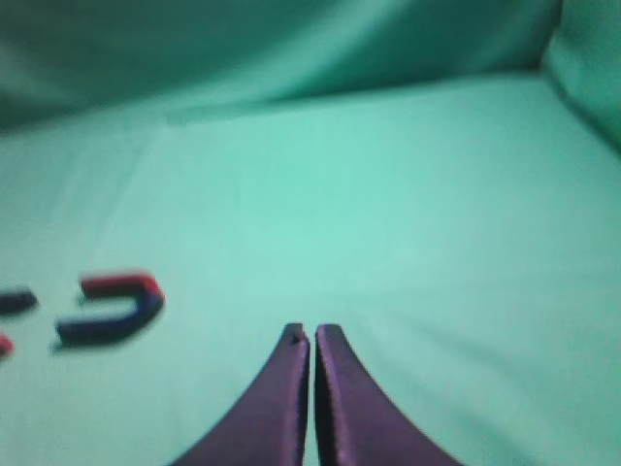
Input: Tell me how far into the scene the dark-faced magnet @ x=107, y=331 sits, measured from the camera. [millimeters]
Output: 382 mm.
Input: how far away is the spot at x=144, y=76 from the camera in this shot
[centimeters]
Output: 59.0 cm.
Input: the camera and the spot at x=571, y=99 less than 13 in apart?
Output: No.
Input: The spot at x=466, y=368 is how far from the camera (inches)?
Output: 12.7 in.
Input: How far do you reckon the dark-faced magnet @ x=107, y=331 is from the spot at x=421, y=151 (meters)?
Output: 0.335 m.
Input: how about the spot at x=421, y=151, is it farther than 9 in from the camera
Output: Yes.
